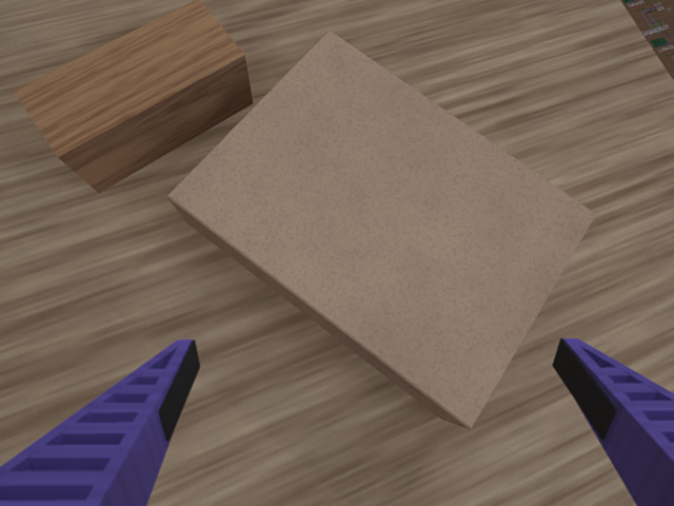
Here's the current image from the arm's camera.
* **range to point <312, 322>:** 7.8in.
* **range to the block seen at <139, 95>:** 7.1in.
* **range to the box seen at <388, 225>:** 6.9in.
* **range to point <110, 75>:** 7.1in.
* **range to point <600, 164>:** 9.3in.
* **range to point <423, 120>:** 7.5in.
